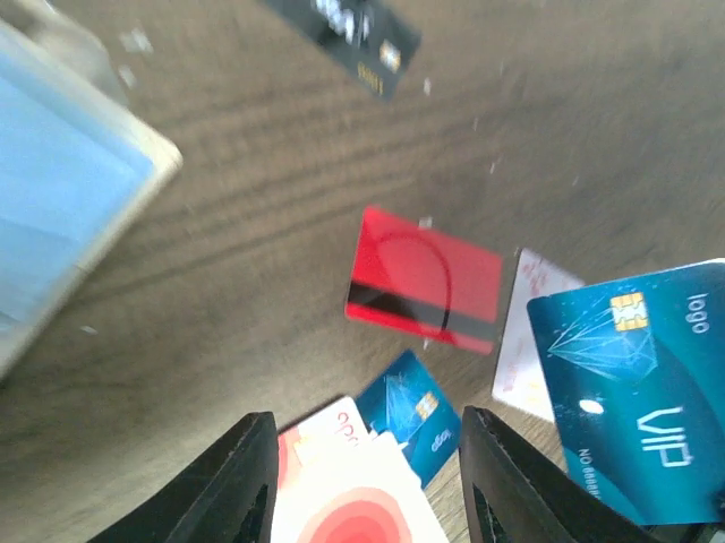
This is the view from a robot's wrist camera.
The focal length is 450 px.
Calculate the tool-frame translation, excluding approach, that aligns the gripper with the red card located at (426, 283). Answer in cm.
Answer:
Right 2.9 cm, down 2.4 cm.
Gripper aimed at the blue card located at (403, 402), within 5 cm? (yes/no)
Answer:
No.
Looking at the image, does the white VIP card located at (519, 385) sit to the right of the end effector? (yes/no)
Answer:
Yes.
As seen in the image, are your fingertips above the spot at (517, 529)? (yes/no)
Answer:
Yes.
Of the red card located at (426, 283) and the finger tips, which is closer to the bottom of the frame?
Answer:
The finger tips.
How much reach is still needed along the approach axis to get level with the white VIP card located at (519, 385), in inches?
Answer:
4.6 in.
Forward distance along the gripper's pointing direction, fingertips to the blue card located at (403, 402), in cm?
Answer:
8.8 cm.
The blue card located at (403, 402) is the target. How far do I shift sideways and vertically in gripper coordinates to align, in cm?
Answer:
Right 1.6 cm, down 6.6 cm.
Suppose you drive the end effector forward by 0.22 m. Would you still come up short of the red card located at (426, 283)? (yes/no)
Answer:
No.
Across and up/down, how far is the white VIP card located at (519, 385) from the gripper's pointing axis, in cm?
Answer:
Right 8.0 cm, down 8.1 cm.
